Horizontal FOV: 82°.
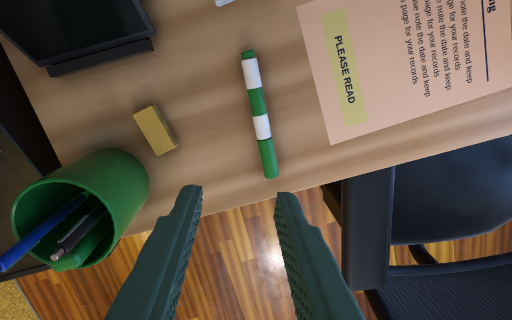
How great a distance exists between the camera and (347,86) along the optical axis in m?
0.315

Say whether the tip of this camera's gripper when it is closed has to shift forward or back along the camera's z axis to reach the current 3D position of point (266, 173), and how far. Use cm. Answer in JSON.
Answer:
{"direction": "forward", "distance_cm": 15.9}

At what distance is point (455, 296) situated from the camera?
584 mm

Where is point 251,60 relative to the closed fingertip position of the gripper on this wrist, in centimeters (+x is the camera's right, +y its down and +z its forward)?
(0.5, -12.1, 12.2)

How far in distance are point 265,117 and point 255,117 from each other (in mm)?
10

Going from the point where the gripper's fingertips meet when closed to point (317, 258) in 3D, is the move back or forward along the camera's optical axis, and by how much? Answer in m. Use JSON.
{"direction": "back", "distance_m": 0.060}

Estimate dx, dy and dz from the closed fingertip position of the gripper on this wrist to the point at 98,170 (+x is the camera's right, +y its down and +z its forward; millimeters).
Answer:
(-130, -14, 96)

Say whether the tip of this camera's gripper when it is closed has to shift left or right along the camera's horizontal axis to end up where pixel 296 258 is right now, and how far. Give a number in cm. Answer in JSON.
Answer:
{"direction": "right", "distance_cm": 2.5}

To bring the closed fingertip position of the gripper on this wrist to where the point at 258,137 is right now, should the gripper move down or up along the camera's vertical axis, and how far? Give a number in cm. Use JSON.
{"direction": "up", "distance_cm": 4.8}

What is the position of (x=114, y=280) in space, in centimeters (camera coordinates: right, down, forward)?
(-59.7, 50.8, 124.5)

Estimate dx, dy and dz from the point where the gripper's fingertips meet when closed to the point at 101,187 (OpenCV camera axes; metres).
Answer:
(-0.118, -0.001, 0.078)

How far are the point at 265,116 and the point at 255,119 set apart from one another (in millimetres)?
11

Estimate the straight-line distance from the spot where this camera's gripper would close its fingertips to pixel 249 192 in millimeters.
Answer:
180

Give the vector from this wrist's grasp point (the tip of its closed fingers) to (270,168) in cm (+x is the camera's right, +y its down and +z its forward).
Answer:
(2.5, -1.4, 15.5)

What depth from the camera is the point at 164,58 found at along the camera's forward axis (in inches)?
11.70

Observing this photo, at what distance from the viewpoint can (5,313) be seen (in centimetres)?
125.8

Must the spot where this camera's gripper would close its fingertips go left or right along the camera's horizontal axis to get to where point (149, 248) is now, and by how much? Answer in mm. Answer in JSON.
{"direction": "left", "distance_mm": 27}

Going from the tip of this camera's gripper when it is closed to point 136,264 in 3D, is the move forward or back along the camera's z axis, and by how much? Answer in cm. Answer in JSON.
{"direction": "back", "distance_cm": 7.2}

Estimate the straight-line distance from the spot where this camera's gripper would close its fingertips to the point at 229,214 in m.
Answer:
1.040

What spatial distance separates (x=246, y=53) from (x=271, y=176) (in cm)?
13.0
